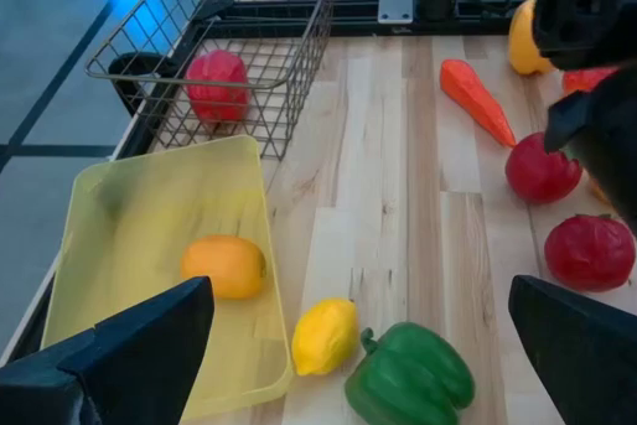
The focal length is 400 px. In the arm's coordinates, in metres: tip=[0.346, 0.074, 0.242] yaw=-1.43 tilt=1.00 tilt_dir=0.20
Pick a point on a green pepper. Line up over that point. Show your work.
Green pepper: pixel (410, 385)
Spot straight below the gripper: below the image
Offset right in the image ≈ 0.031 m
Offset up in the image ≈ 0.025 m
Image right, in the arm's axes = (cos(yaw), sin(yaw)) = (cos(-1.43), sin(-1.43)) = (0.140, -0.990)
Image up, in the arm's axes = (-sin(yaw), cos(yaw)) = (0.990, 0.140)
Move = offset right · image right + offset up · image up = 0.031 · (0.140, -0.990) + 0.025 · (0.990, 0.140) = (0.029, -0.027) m
Target = tip + move = (0.346, 0.074) + (0.029, -0.027) = (0.375, 0.047) m
Distance to move = √(0.029² + (-0.027)²) = 0.040 m
Already lined up (within 0.02 m)? 0.040 ≥ 0.02, so no
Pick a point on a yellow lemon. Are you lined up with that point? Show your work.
Yellow lemon: pixel (325, 335)
Spot straight below the gripper: below the image
Offset right in the image ≈ -0.027 m
Offset up in the image ≈ 0.072 m
Image right, in the arm's axes = (cos(yaw), sin(yaw)) = (cos(-1.43), sin(-1.43)) = (0.140, -0.990)
Image up, in the arm's axes = (-sin(yaw), cos(yaw)) = (0.990, 0.140)
Move = offset right · image right + offset up · image up = -0.027 · (0.140, -0.990) + 0.072 · (0.990, 0.140) = (0.067, 0.037) m
Target = tip + move = (0.346, 0.074) + (0.067, 0.037) = (0.413, 0.111) m
Distance to move = √(0.067² + 0.037²) = 0.077 m
Lined up (within 0.02 m)? 0.077 ≥ 0.02, so no
